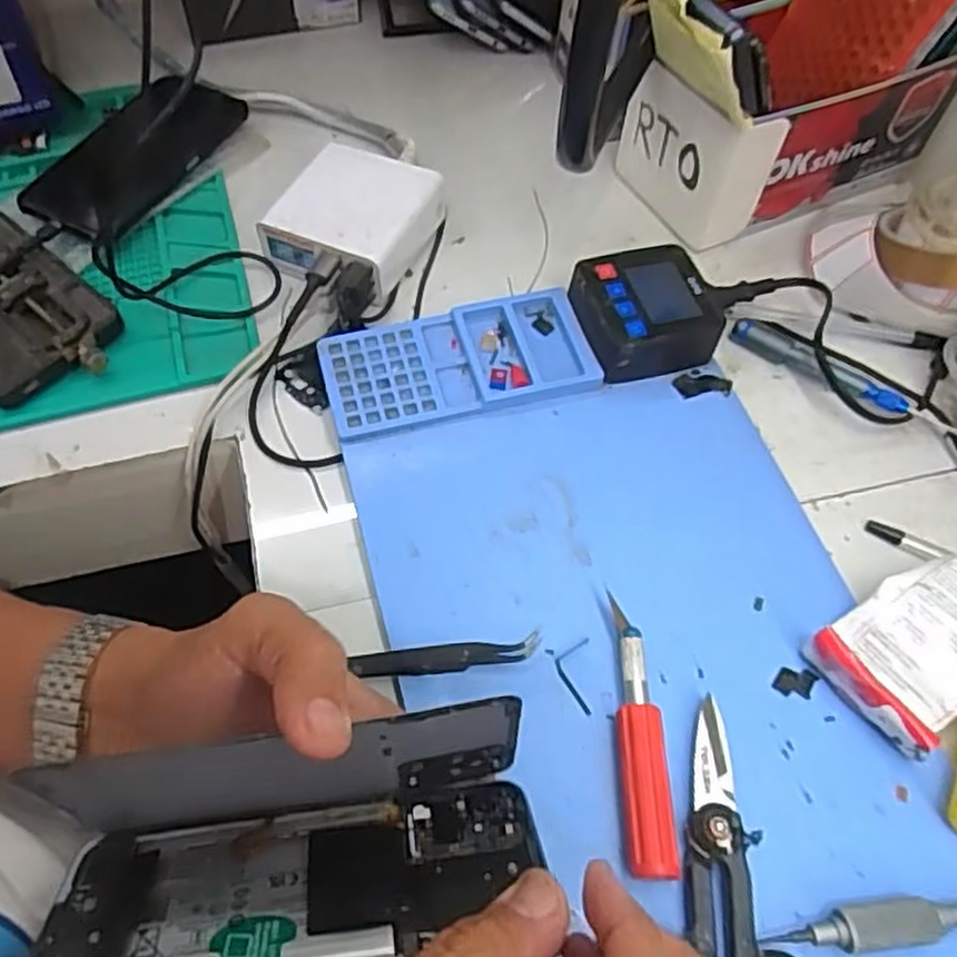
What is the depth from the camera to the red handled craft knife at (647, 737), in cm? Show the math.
Edge pixels: (613, 594), (649, 880)
True span parallel to the image plane ~ 12.5 cm
Apparent span = sqrt((649 - 613)**2 + (880 - 594)**2) = 288 px
Focal length ~ 790 px
Depth = focal length * true span / apparent span = 790 * 12.5 / 288 = 34.3 cm
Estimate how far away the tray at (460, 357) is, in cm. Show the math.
Edge pixels: (326, 392), (584, 334)
True span parallel to the image plane ~ 15.1 cm
Apparent span = sqrt((584 - 326)**2 + (392 - 334)**2) = 264 px
Depth = focal length * true span / apparent span = 790 * 15.1 / 264 = 45.2 cm
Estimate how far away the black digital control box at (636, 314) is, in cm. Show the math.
Edge pixels: (586, 340), (724, 309)
True span parallel to the image plane ~ 8.2 cm
Apparent span = sqrt((724 - 586)**2 + (340 - 309)**2) = 141 px
Depth = focal length * true span / apparent span = 790 * 8.2 / 141 = 45.9 cm
